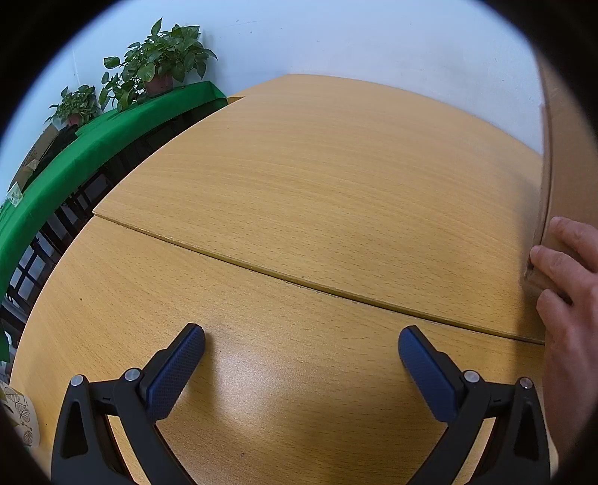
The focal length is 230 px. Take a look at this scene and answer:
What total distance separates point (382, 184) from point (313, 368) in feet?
0.521

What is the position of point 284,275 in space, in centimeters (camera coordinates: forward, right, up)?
(13.3, -0.9, -1.0)

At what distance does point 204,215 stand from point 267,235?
0.057 meters

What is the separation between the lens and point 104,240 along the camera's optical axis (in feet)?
0.504

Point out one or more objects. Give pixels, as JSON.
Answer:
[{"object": "cardboard box", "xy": [561, 149]}, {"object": "green-covered shelf", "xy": [111, 130]}]

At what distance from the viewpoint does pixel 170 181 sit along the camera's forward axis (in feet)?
0.637

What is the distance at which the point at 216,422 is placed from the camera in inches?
3.27

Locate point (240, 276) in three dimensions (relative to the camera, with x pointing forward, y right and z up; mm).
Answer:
(133, -36, -11)

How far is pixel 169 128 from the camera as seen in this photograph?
0.699 meters

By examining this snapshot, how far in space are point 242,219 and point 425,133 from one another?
0.309 metres

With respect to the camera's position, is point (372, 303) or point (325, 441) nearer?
point (325, 441)

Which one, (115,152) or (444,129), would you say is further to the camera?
(115,152)

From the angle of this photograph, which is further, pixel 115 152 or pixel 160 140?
pixel 160 140

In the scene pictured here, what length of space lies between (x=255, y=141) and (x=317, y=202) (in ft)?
0.419

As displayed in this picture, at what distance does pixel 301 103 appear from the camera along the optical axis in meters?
0.334

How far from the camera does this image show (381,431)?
0.262 ft

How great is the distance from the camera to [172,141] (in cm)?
25.0

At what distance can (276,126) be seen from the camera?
0.260m
